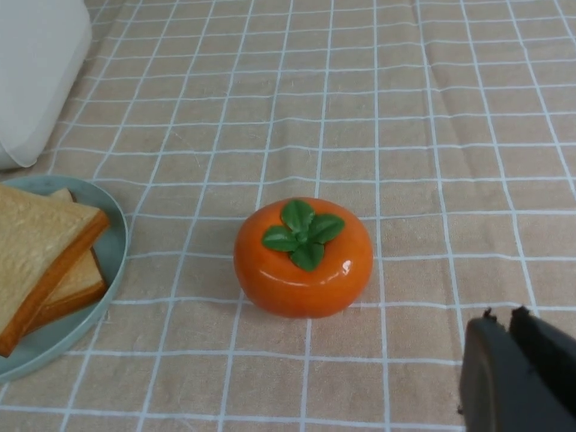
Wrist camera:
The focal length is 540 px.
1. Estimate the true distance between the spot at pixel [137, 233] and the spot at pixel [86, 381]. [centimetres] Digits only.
12.3
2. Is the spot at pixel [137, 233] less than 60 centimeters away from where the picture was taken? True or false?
True
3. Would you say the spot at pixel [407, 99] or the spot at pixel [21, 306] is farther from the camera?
spot at pixel [407, 99]
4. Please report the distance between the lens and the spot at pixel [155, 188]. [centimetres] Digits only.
46.8
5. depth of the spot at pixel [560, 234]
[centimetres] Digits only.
38.5
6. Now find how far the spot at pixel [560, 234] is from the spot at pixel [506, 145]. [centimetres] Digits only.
9.9
